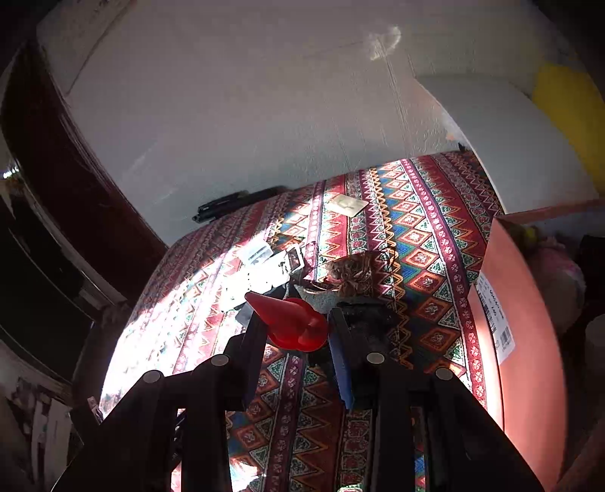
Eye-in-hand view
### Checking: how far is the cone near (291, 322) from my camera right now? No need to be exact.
roughly 4 inches

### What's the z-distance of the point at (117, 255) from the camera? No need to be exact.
roughly 49 inches

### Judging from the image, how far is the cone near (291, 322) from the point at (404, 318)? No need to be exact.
roughly 8 inches

